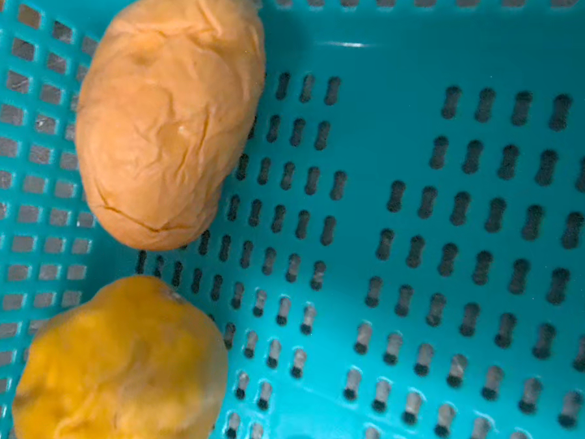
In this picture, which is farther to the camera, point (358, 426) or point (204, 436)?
point (358, 426)

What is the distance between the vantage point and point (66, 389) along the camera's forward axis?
122 mm

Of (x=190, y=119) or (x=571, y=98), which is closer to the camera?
(x=190, y=119)

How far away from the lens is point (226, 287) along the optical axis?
0.551ft

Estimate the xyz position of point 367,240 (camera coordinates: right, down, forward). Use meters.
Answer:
(0.022, 0.006, 0.159)

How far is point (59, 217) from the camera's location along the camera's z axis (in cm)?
16.0

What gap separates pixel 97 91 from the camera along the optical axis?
127mm

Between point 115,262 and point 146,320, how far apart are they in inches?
2.18

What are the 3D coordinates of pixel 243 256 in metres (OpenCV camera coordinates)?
(-0.020, 0.013, 0.169)

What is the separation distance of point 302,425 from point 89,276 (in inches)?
3.90

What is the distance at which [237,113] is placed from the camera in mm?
129

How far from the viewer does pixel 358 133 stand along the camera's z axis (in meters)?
0.159

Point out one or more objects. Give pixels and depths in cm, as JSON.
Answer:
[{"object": "yellow-orange potato", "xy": [118, 395], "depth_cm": 12.0}]

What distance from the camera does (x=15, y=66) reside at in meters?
0.124

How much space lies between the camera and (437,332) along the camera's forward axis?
154 mm

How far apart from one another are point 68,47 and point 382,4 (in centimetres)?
10.4

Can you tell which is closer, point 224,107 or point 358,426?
point 224,107

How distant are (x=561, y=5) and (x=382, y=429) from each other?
4.91 inches
